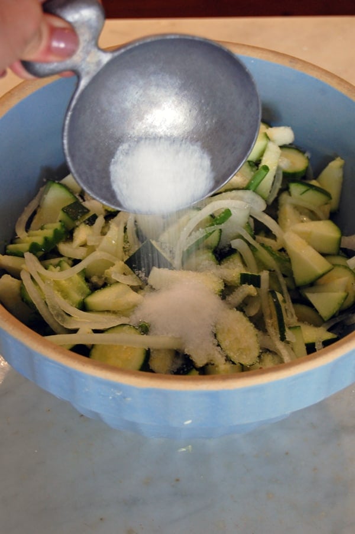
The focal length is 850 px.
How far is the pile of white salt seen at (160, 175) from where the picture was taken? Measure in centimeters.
Around 47.7 centimeters
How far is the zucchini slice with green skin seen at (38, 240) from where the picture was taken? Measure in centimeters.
Around 49.3 centimeters
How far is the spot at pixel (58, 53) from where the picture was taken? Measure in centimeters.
Around 38.4 centimeters
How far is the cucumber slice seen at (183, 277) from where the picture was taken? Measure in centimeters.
Around 47.6 centimeters
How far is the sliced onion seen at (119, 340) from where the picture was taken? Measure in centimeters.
Around 43.8 centimeters
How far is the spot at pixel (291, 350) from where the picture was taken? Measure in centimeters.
Around 45.7 centimeters
